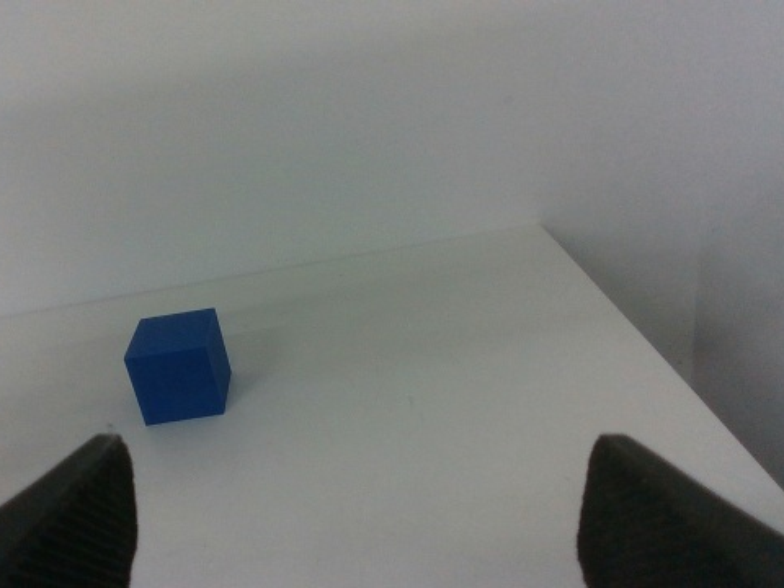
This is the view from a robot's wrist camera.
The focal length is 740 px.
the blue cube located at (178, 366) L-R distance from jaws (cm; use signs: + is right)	-9.3
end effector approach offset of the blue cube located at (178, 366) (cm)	30.3
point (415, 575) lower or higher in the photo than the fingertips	lower
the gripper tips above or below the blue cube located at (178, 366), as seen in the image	below
